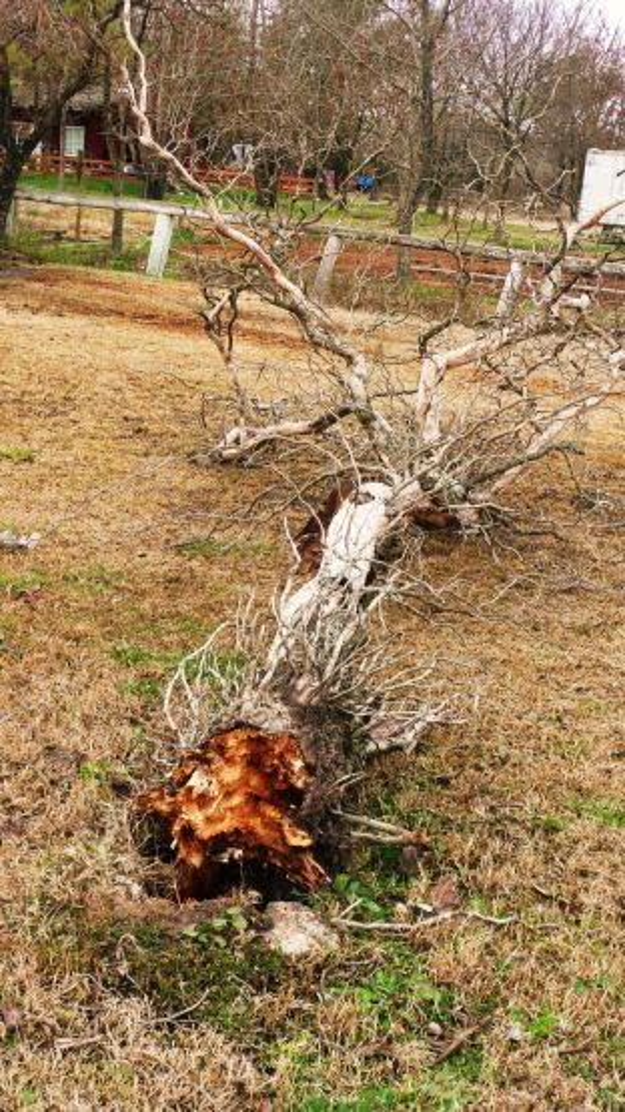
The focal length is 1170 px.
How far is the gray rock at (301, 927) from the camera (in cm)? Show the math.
Opposite edges: (263, 936), (338, 936)
Actual size ~ 20.3 cm
Size in the image = 338 - 263 = 75 px
Depth = focal length * actual size / size in the image = 1170 * 20.3 / 75 = 316.7 cm
